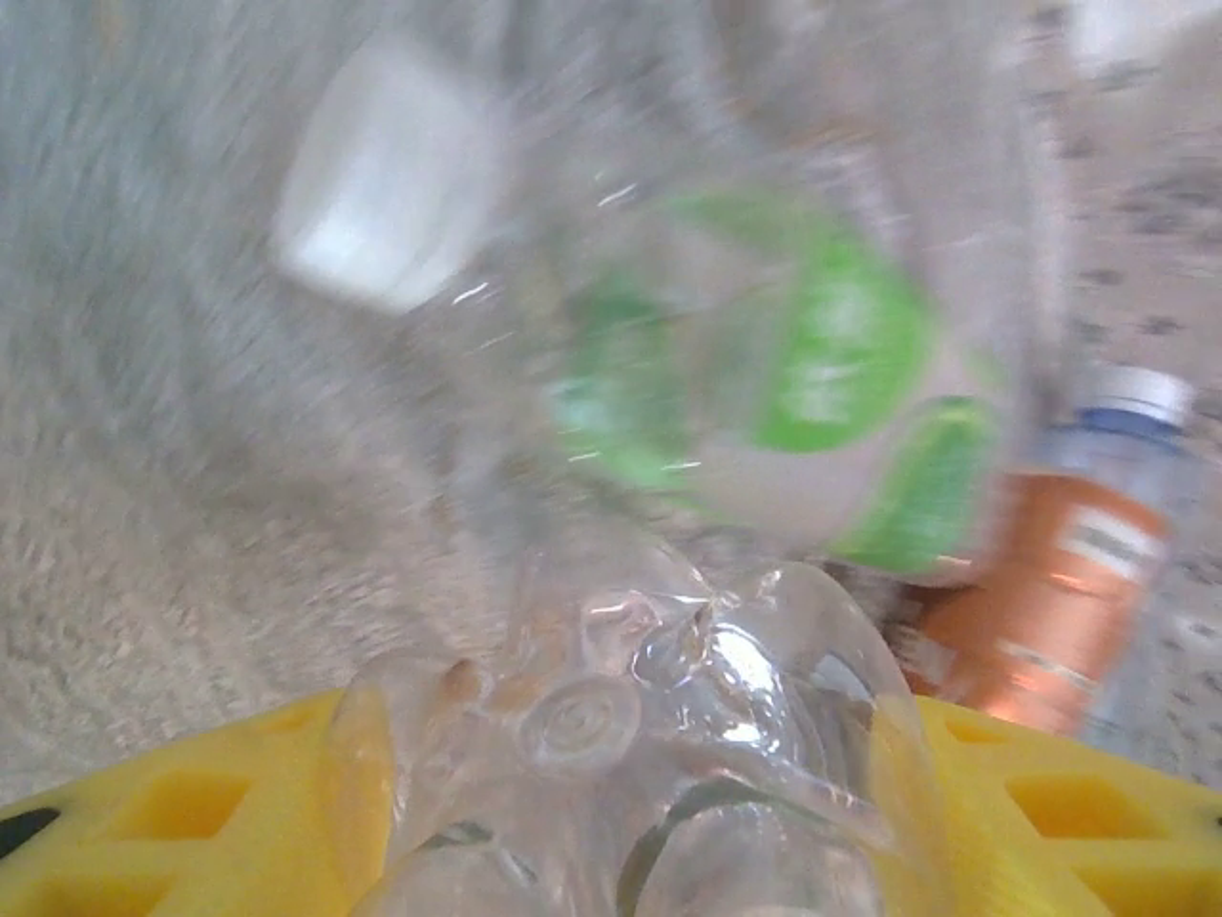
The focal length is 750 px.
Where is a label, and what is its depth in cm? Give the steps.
Location: (1096, 535)
Edge pixels: (1102, 564), (1124, 519)
Apparent size = sqrt((1124 - 1102)**2 + (564 - 519)**2) = 50 px
Physical size ~ 1.4 cm
Distance = focal length * physical size / apparent size = 750 * 1.4 / 50 = 21.0 cm
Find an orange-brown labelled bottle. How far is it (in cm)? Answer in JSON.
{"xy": [1024, 648], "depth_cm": 21.2}
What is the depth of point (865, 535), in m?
0.144
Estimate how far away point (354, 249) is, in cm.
9.1
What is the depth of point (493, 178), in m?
0.144
